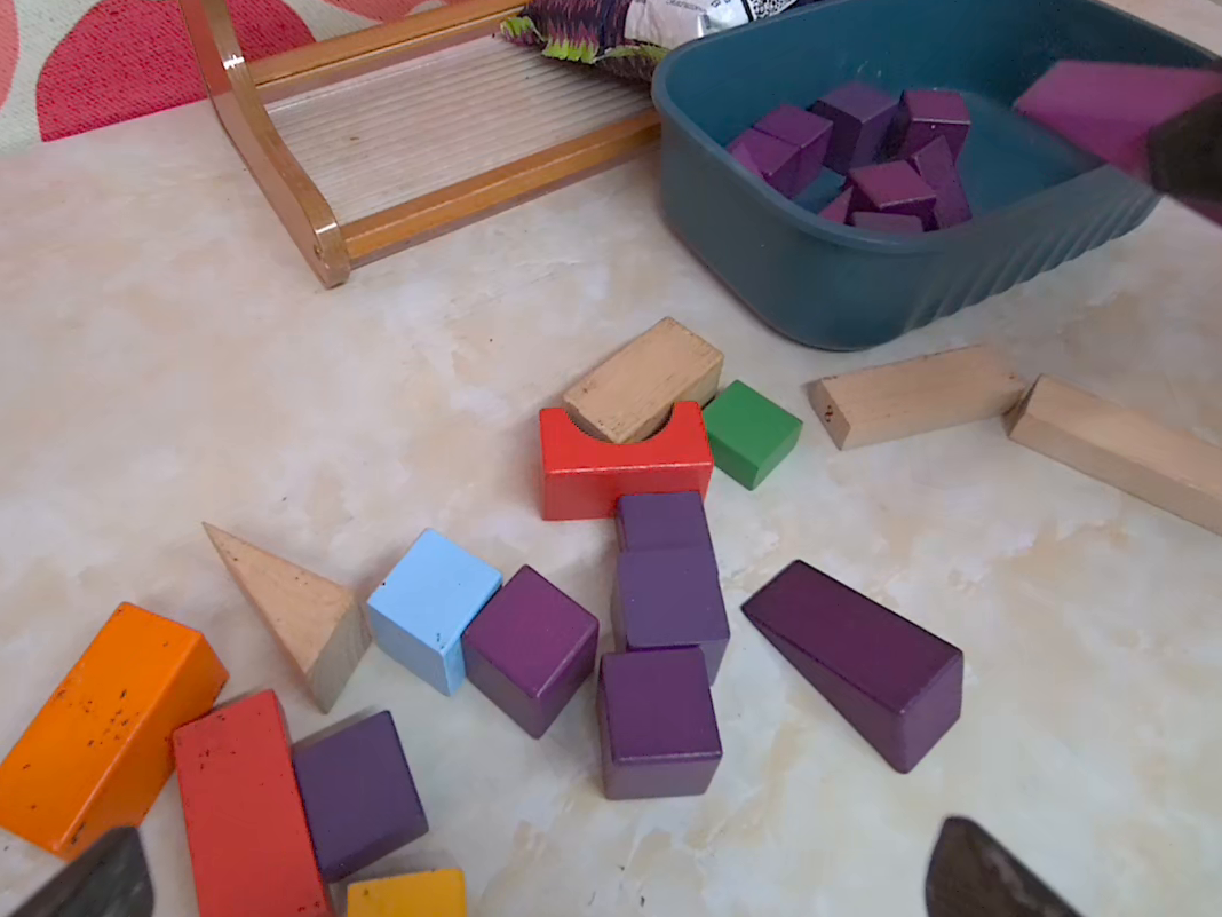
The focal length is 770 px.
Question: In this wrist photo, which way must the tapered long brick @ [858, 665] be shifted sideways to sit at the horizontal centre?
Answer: Left

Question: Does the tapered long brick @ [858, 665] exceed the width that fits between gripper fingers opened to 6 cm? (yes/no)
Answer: No

